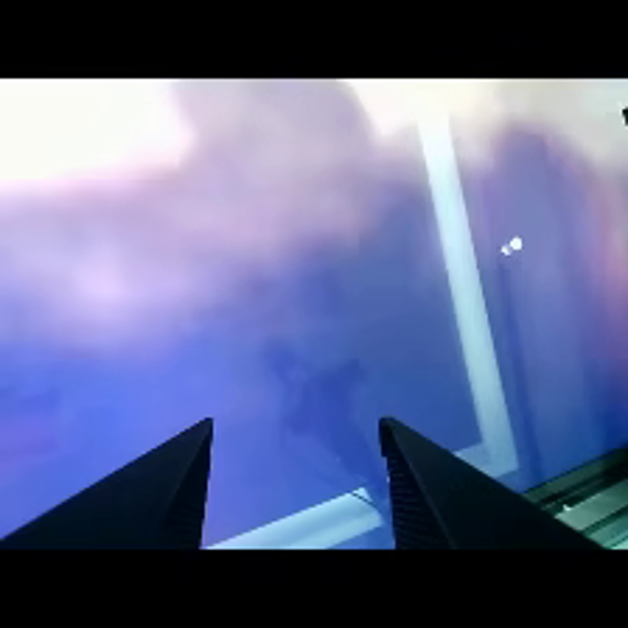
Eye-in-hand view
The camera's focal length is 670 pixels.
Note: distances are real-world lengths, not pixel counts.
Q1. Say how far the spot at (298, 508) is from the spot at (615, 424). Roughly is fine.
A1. ~32 centimeters

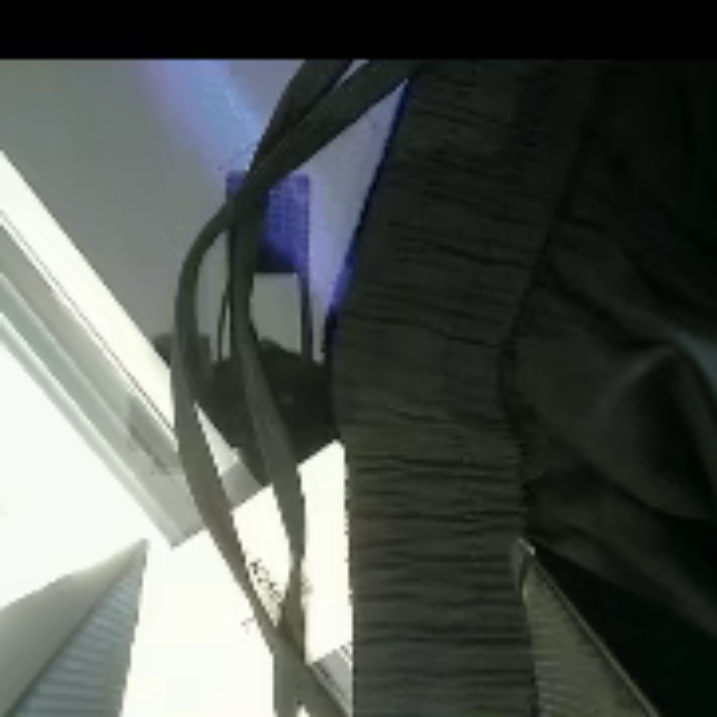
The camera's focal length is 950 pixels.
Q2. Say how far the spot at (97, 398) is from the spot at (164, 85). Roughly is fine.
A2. ~8 centimeters

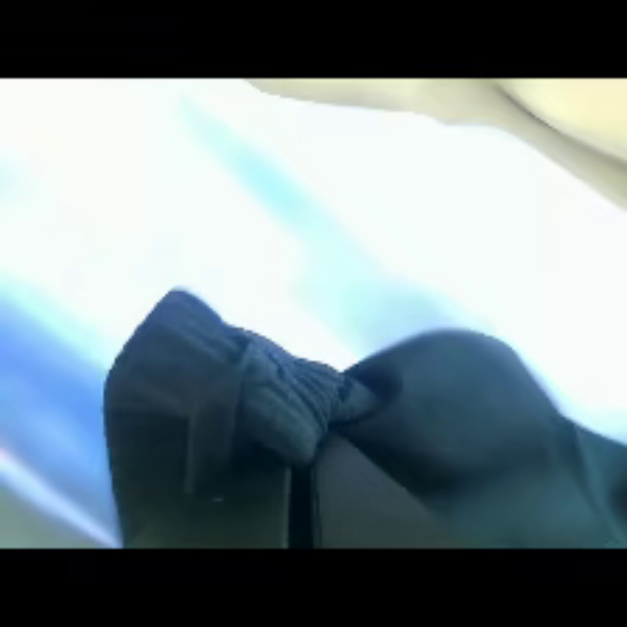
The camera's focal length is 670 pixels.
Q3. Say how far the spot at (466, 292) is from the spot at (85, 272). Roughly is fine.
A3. ~20 centimeters

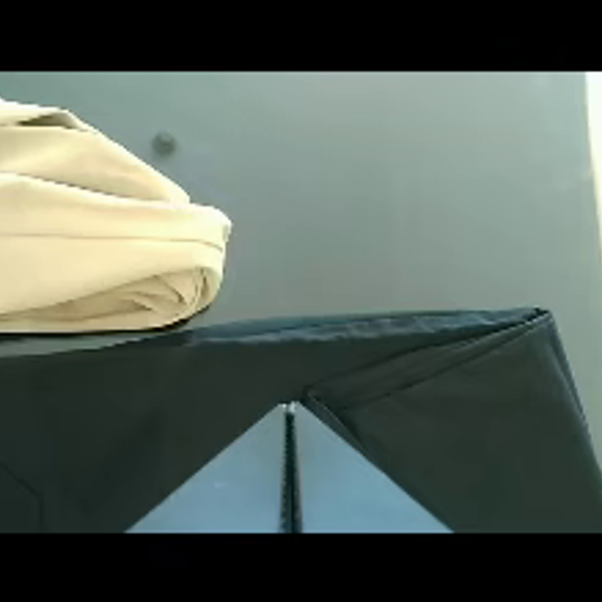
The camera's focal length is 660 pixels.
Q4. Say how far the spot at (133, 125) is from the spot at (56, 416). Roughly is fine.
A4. ~22 centimeters

